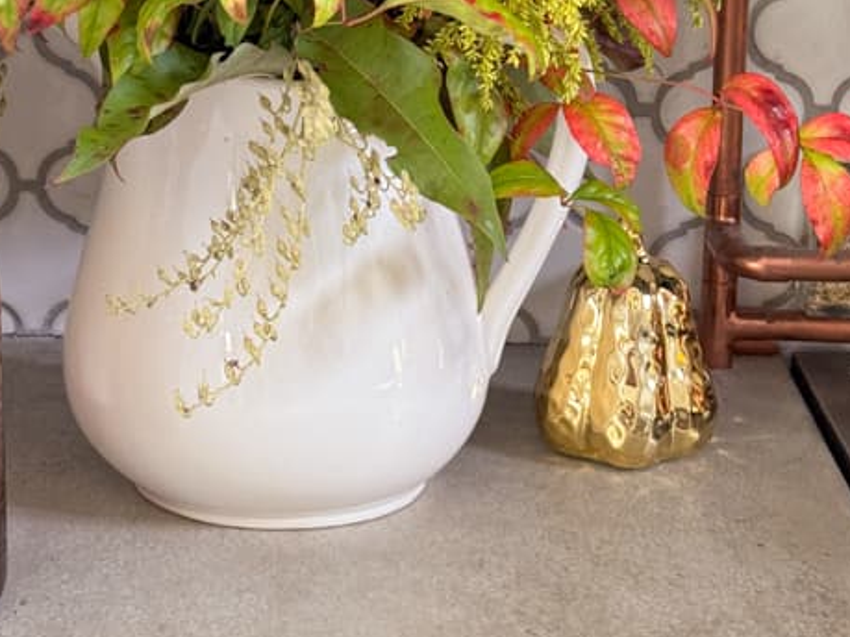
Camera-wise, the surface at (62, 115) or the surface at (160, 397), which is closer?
The surface at (160, 397) is nearer the lens.
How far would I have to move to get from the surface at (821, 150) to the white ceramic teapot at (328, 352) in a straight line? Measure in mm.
approx 214 millimetres
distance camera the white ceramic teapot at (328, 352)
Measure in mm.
The depth is 1096 millimetres.
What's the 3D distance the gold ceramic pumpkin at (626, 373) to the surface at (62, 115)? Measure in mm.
Just about 318 millimetres.
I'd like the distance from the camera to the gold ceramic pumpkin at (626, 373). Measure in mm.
The gold ceramic pumpkin at (626, 373) sits about 1196 millimetres away.
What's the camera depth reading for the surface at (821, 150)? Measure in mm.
1096 millimetres or so.
